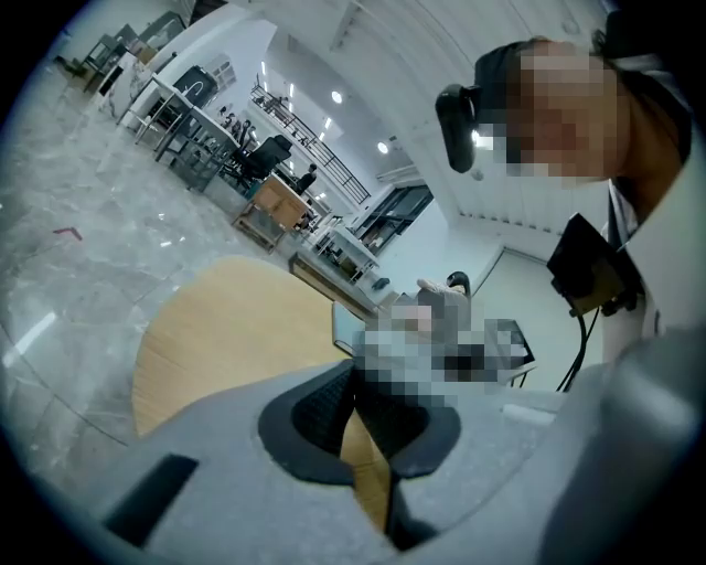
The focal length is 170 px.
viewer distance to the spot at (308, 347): 22 cm.
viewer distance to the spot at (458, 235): 292 cm.
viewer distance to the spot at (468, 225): 281 cm.
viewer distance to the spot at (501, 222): 226 cm.
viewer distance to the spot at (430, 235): 347 cm.
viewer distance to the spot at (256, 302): 21 cm.
